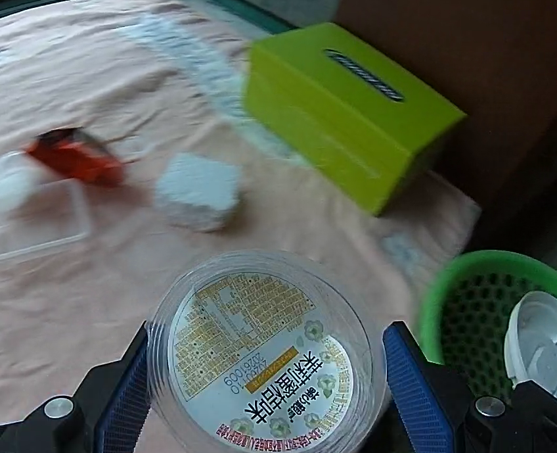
1. Give me the depth of the basket at 483,298.
A: 97 cm B: 40 cm C: 63 cm D: 152 cm
B
2. Next, the distance between the spot at 462,438 and the basket at 483,298.
A: 39 cm B: 62 cm
A
3. What is the depth value of the lime-green tissue box at 348,114?
A: 36 cm B: 56 cm
A
4. distance from camera to the white foam block at 200,190?
A: 32 cm B: 60 cm
A
5. ok so the pink cloth at 10,371 and the red wrapper at 75,157, which one is further away from the camera in this shot
A: the red wrapper B: the pink cloth
A
6. Give me the depth of the spot at 321,120.
A: 24 cm B: 38 cm
B
7. How far does the camera sit from the spot at 490,98?
A: 40 cm B: 19 cm C: 9 cm D: 84 cm
A
8. Tell me: the spot at 462,438 or the spot at 83,112, which is nearer the camera?
A: the spot at 462,438 B: the spot at 83,112
A
